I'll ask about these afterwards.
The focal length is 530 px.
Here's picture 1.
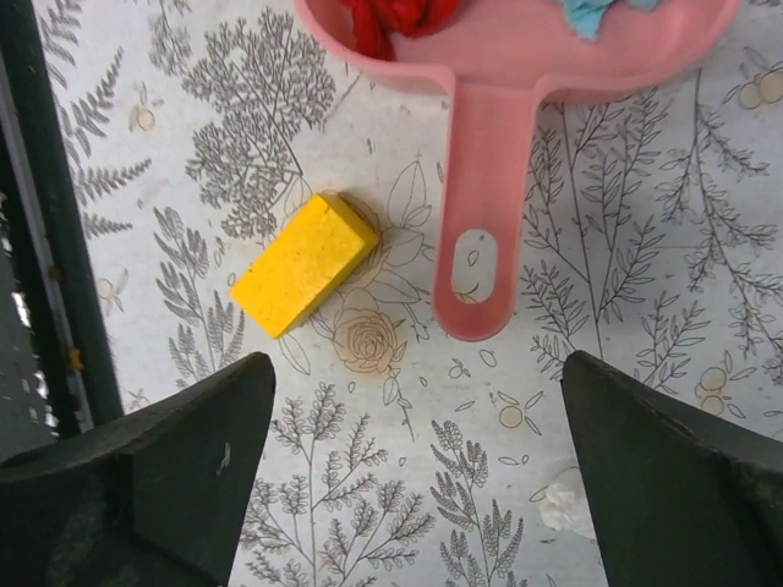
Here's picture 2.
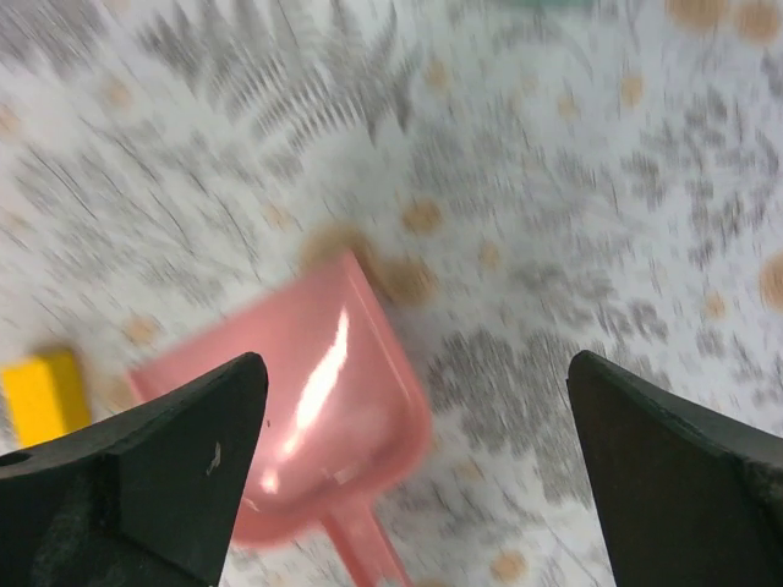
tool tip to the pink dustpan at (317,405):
18 cm
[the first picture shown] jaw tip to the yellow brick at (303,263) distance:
6 cm
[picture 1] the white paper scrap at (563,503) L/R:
right
